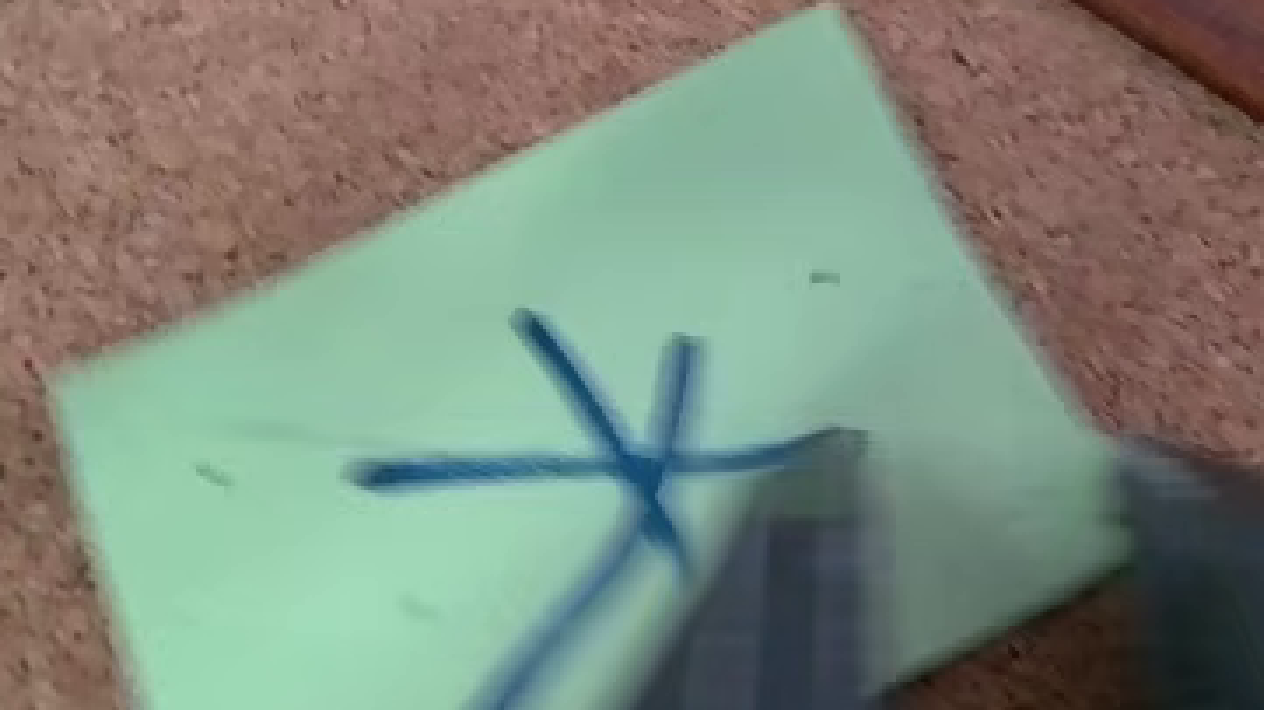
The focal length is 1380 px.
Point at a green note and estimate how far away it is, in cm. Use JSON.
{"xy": [400, 578], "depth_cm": 10.7}
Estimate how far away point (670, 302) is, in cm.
11.7
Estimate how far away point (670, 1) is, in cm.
13.3
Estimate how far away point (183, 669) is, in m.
0.105
